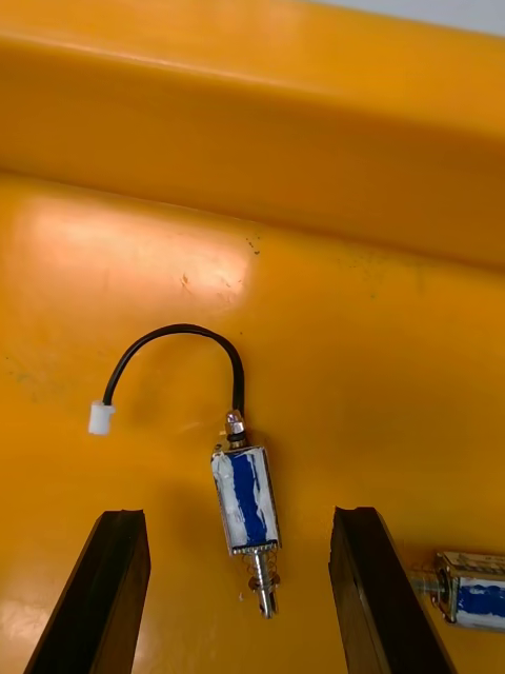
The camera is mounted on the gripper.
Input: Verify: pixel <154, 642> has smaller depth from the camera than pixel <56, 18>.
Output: no
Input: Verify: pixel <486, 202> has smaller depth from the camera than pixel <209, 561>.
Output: yes
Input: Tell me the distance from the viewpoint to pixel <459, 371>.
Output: 5.0 inches
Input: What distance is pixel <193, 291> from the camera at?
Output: 5.1 inches
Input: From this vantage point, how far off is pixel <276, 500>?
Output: 5.1 inches
